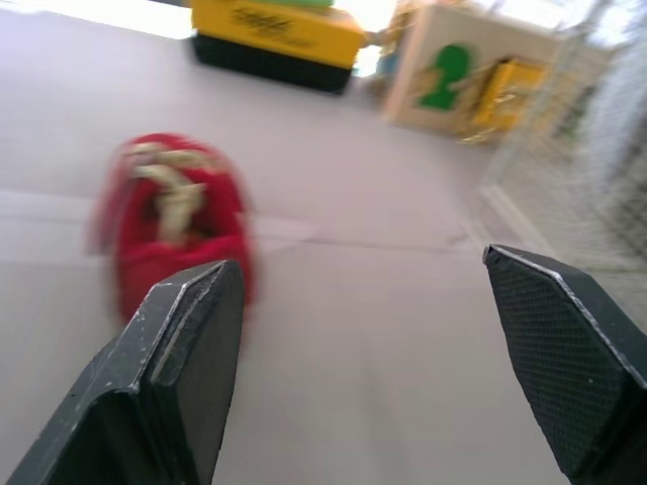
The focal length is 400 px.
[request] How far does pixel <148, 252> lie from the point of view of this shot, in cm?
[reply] 16 centimetres
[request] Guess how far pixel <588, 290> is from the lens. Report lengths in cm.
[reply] 7 centimetres
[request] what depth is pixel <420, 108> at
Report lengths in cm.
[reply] 47 centimetres
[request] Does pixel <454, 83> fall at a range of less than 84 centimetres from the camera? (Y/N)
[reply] Y
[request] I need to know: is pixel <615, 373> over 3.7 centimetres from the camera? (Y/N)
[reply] Y
